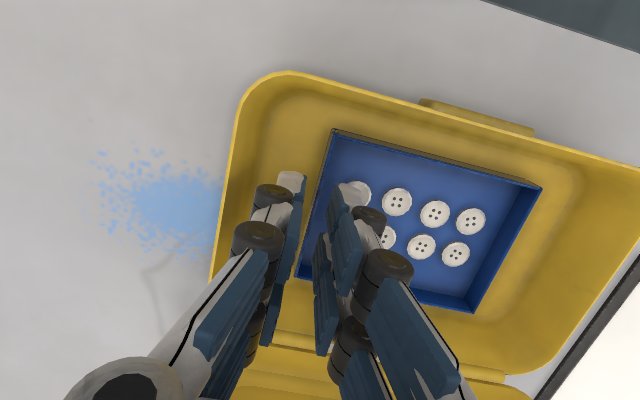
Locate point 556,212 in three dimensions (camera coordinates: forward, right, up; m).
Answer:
(0.202, 0.148, -0.008)

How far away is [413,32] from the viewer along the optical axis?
166 millimetres

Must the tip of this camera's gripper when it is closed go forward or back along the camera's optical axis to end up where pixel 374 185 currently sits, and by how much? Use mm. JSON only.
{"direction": "forward", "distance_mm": 41}

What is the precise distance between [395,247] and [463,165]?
6.5cm

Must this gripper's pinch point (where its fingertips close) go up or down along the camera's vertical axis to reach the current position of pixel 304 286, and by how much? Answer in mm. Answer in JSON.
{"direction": "down", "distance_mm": 40}

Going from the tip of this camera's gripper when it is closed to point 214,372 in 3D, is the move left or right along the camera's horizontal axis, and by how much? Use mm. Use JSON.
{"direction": "left", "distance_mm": 17}

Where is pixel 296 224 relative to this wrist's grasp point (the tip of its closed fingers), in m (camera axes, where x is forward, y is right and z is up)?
(-0.042, -0.003, 0.010)

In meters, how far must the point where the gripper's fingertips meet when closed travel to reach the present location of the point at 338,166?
0.054

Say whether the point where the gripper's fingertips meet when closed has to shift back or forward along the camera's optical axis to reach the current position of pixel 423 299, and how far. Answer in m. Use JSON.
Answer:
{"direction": "forward", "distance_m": 0.059}

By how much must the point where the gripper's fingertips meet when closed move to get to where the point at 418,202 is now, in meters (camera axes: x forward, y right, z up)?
(0.046, 0.064, 0.017)

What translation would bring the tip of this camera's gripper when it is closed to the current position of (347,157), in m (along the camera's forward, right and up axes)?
(0.035, 0.021, 0.042)

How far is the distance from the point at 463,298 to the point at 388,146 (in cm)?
12.5

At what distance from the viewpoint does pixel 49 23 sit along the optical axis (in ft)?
0.524

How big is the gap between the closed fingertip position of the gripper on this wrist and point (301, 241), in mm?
48

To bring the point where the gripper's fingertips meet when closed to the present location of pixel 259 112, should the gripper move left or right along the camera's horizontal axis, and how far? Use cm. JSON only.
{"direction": "left", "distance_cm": 2.5}

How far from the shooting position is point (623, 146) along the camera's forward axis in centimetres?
19.1

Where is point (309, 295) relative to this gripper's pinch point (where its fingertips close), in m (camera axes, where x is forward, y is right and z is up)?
(0.063, -0.002, -0.044)

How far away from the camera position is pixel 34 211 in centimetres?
19.7

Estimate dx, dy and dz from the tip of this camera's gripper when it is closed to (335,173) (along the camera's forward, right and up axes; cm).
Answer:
(3.8, 1.4, 3.3)

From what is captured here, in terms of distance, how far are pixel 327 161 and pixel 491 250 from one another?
12.2 cm
